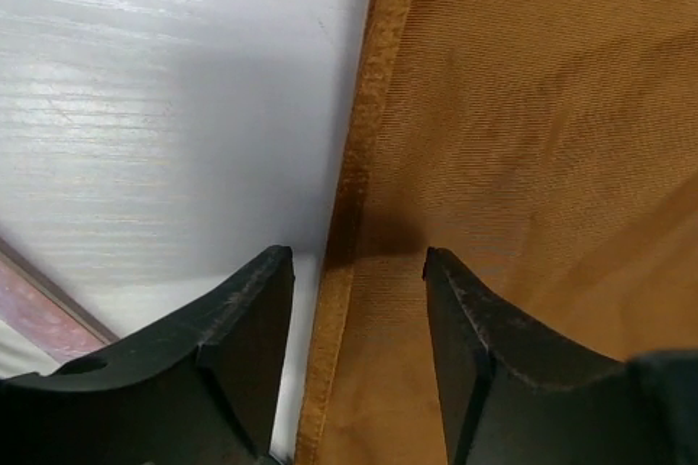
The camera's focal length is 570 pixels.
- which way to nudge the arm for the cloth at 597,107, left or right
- right
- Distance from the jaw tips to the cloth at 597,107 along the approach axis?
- approximately 2.7 centimeters
